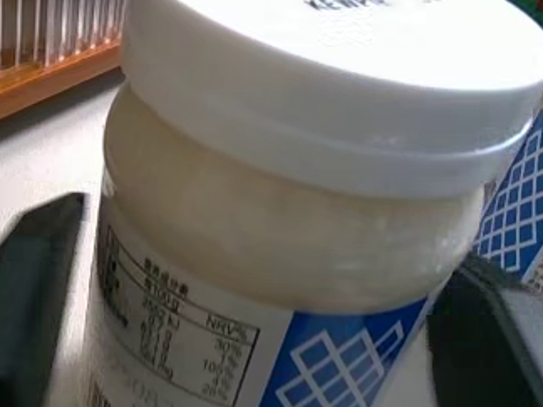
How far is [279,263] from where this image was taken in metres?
0.08

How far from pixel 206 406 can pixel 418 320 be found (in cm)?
3.3

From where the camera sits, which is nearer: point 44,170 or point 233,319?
point 233,319

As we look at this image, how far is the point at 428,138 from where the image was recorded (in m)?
0.07

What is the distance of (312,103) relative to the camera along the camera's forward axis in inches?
2.74

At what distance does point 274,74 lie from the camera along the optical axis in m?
0.07

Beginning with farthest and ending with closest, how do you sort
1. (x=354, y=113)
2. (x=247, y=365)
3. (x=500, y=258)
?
(x=500, y=258) > (x=247, y=365) > (x=354, y=113)

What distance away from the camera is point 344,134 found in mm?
72

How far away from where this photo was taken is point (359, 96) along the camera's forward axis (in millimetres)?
69

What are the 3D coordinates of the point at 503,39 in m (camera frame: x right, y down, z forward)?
(0.030, -0.021, 0.087)

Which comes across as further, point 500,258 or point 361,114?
point 500,258

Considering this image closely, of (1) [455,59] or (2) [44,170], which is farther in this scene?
(2) [44,170]

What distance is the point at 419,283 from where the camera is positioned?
0.290 ft

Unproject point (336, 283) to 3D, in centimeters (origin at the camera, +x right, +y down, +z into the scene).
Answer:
(0.8, 1.0, 8.3)

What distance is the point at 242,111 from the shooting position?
2.85 inches

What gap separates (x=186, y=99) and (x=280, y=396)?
46 mm

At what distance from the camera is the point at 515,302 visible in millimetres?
94

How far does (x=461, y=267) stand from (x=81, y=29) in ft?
0.57

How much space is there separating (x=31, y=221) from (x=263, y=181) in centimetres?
4.2

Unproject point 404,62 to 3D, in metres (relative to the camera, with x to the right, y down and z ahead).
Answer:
(0.014, -0.015, 0.073)

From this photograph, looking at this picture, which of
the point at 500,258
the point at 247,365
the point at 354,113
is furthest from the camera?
the point at 500,258

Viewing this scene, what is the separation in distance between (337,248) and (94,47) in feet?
0.61

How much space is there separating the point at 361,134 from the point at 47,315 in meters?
0.05
